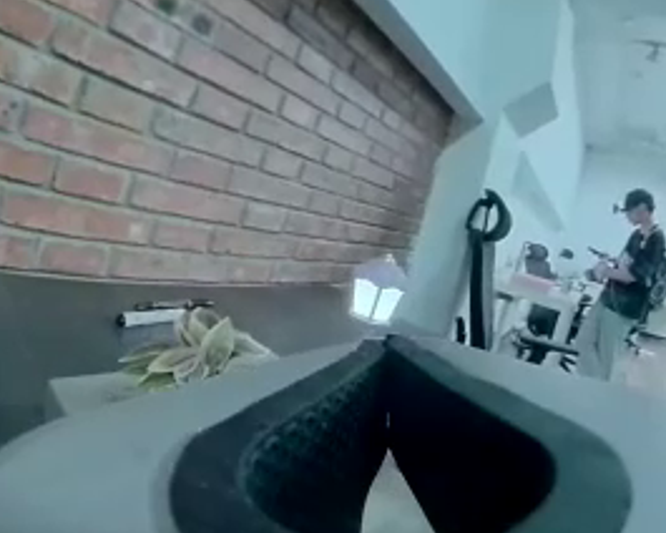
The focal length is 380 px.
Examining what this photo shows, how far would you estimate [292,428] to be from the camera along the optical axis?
0.278ft

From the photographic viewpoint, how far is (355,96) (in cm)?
88.8

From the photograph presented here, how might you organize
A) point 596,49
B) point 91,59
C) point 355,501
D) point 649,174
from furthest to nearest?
point 649,174 → point 596,49 → point 91,59 → point 355,501

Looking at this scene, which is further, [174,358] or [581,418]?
[174,358]

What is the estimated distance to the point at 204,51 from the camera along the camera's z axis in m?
0.556

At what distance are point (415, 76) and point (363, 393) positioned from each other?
1170mm

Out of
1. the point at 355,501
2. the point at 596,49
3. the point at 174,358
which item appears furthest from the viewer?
the point at 596,49

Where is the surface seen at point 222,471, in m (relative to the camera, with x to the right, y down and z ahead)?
(-0.019, 0.036, 0.066)

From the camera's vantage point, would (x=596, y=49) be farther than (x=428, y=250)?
Yes

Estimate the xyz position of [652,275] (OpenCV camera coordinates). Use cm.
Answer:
(172.9, 15.7, 173.8)

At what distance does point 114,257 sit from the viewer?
589mm

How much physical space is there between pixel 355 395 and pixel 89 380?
0.912 ft

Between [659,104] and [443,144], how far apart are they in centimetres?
396.8

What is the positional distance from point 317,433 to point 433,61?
1.034 m

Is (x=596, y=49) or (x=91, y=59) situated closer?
(x=91, y=59)

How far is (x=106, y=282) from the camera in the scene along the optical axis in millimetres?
589

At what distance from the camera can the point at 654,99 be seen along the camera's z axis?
3.121 meters

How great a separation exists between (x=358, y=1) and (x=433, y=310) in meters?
1.094

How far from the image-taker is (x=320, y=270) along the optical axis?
1.022 m

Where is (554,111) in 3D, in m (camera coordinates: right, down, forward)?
(0.958, -0.622, 1.375)

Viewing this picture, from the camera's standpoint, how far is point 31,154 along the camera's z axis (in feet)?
1.428

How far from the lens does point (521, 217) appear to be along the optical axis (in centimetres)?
305.8

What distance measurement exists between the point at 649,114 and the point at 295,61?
5.019 meters
